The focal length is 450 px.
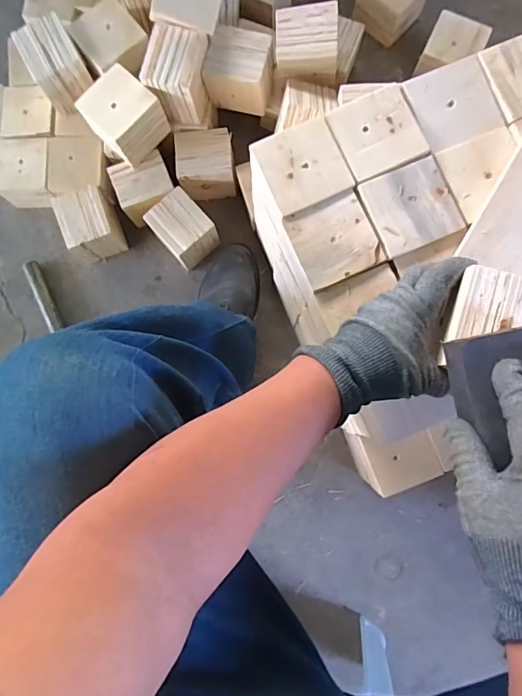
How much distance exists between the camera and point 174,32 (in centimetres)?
66.1

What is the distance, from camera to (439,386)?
0.405 metres

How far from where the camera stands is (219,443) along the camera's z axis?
0.991ft

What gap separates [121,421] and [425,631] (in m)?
0.718

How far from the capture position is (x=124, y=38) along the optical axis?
702 mm

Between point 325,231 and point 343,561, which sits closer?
point 325,231

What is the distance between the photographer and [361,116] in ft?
1.678

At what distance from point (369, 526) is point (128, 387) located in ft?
1.921

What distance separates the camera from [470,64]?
516 mm

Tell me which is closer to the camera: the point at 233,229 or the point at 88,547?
the point at 88,547

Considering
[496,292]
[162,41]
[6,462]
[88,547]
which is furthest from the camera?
[162,41]

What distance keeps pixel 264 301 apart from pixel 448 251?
35.4cm

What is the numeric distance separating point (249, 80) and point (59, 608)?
705mm

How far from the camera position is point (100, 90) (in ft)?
2.246

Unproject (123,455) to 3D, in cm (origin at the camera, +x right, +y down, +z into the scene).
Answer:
(-9.2, 7.3, 30.5)

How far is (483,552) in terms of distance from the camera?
31.0 cm

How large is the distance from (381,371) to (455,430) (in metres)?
0.073

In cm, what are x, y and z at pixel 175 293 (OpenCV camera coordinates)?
(-15.3, -9.8, 80.9)

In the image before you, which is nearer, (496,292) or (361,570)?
(496,292)

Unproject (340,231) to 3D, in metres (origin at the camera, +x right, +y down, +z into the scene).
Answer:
(0.087, -0.128, 0.501)

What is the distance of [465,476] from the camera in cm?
33.3

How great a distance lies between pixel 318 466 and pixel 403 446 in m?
0.181

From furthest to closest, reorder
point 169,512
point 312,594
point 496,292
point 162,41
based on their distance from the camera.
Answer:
point 312,594 → point 162,41 → point 496,292 → point 169,512
